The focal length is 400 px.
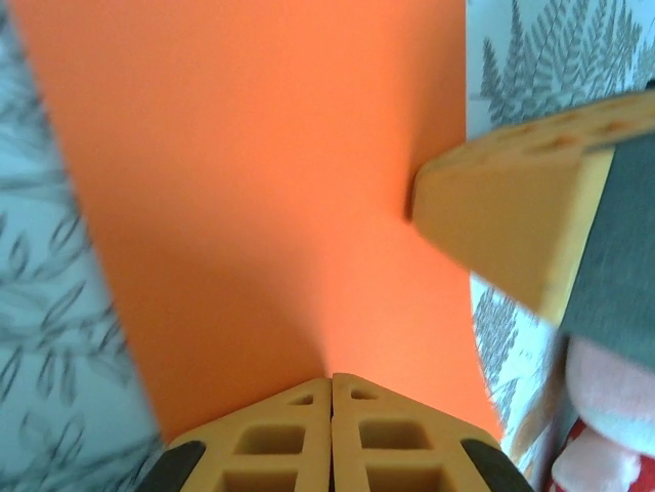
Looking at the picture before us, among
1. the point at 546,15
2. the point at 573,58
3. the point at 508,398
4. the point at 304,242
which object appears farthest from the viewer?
the point at 508,398

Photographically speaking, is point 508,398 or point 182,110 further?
point 508,398

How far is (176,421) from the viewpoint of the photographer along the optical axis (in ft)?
0.230

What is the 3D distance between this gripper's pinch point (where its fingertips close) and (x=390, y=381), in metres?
0.025

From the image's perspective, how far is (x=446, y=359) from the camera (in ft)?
0.431

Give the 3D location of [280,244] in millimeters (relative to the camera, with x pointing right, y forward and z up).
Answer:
(-8, 78, 0)

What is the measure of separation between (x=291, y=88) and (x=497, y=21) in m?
0.077

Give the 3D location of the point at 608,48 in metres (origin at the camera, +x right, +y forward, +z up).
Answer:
(0.126, 0.176, 0.087)

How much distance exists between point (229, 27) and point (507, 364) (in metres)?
0.164

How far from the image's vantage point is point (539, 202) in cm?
7.6

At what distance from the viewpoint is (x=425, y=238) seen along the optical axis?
0.099 m

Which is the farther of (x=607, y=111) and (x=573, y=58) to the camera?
(x=573, y=58)

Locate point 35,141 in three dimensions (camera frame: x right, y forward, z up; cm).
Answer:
(-3.6, 5.0, 1.3)

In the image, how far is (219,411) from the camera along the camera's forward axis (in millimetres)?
76

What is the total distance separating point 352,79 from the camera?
81mm

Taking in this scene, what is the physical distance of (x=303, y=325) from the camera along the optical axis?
86 millimetres

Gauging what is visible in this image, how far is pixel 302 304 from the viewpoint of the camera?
8.4cm

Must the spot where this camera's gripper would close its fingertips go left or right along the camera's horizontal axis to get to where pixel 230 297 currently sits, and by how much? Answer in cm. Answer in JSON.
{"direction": "left", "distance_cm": 1.9}

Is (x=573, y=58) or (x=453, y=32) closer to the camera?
(x=453, y=32)

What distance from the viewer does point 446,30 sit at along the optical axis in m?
0.098

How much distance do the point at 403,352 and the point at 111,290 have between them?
80 millimetres

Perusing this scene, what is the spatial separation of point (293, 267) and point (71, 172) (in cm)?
4.2

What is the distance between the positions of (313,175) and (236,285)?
26 millimetres

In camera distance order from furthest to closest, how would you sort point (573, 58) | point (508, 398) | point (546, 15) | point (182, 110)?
point (508, 398) > point (573, 58) > point (546, 15) > point (182, 110)

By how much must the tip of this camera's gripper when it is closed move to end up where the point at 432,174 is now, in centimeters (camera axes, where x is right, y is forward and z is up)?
(2.3, 0.0, 5.2)

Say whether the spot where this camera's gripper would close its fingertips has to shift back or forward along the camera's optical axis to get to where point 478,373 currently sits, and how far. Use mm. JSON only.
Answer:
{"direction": "forward", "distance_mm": 57}
